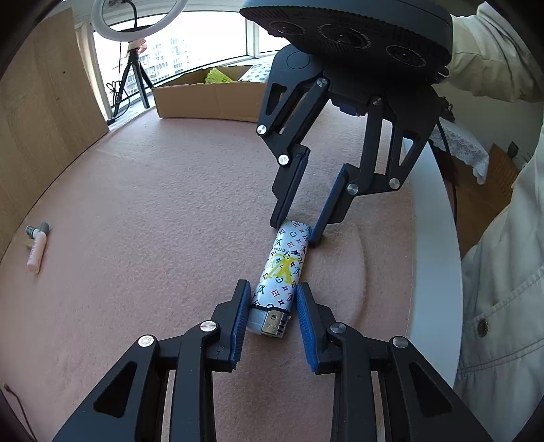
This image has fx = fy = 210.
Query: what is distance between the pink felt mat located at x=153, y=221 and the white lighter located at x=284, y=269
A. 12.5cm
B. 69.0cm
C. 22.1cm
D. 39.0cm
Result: A. 12.5cm
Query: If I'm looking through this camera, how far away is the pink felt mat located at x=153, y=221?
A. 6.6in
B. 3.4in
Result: A. 6.6in
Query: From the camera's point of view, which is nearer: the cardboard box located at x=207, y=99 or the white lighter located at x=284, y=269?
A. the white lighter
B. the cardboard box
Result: A. the white lighter
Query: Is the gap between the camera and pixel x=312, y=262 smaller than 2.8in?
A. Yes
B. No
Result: B. No
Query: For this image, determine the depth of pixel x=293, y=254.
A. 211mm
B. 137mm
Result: B. 137mm
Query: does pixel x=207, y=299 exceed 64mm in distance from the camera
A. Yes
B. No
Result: A. Yes
